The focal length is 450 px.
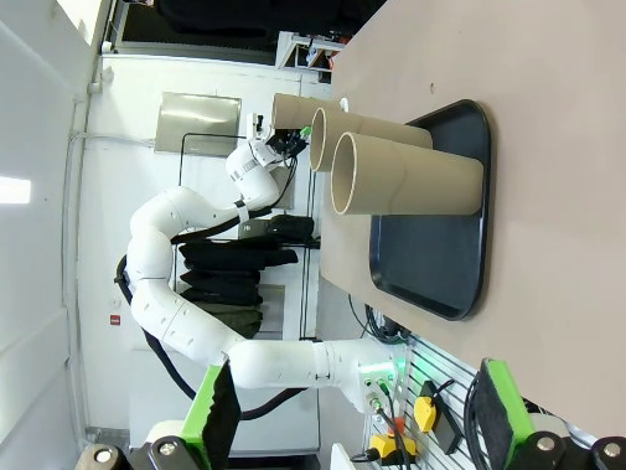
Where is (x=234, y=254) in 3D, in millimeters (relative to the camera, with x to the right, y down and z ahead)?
(-695, 174, 3955)

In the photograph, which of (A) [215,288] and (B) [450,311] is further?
(A) [215,288]

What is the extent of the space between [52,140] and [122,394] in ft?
8.337

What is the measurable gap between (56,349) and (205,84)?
9.348 ft

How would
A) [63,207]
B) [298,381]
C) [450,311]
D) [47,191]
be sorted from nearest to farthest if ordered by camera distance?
[450,311], [298,381], [47,191], [63,207]

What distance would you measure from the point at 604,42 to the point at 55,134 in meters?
3.971

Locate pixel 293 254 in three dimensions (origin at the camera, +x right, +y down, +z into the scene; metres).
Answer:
(-0.182, 0.181, 4.112)

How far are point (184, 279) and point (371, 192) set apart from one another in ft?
12.211

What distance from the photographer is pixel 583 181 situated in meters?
0.327

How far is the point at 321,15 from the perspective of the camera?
226.9 cm

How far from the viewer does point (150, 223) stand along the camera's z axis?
1.031 m

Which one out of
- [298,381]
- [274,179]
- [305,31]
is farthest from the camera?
[305,31]

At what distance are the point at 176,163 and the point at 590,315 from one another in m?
4.218

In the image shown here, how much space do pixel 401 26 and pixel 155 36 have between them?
14.036ft

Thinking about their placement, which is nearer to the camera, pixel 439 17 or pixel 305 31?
pixel 439 17

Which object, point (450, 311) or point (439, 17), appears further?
point (439, 17)

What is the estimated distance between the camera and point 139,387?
411.2 centimetres

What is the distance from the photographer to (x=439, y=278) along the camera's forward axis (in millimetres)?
562

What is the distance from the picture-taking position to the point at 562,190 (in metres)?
0.353

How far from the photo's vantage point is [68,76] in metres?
3.388

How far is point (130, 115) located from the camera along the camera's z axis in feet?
13.373

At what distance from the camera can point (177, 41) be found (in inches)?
166.75

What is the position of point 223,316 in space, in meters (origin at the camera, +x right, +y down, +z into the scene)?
(-0.792, 0.716, 3.875)
